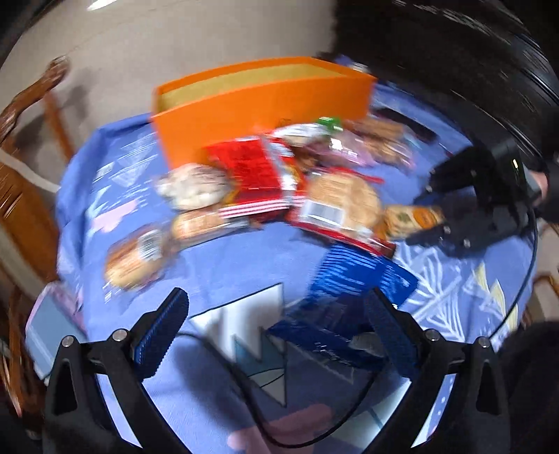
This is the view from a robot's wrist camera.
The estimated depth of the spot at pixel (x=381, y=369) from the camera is 13.2 cm.
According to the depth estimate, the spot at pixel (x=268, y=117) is 25.0 cm from the camera.
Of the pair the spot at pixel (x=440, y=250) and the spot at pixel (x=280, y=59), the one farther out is the spot at pixel (x=280, y=59).
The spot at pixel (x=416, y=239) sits 19.3 cm from the camera.
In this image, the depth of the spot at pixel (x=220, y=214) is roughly 21.4 cm.
